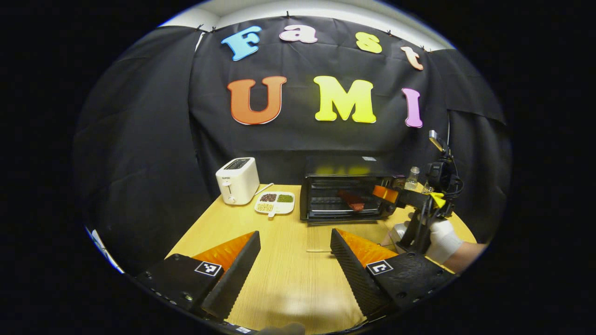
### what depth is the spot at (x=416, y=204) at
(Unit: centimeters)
Estimated at 21.9 cm.

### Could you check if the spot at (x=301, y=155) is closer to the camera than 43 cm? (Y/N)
N

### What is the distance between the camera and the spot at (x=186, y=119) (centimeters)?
55.6 cm from the camera.

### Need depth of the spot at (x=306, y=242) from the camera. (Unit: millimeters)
It's about 381 mm away.

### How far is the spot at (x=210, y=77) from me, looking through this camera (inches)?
Around 20.8 in.

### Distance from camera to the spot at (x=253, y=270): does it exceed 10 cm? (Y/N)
Y

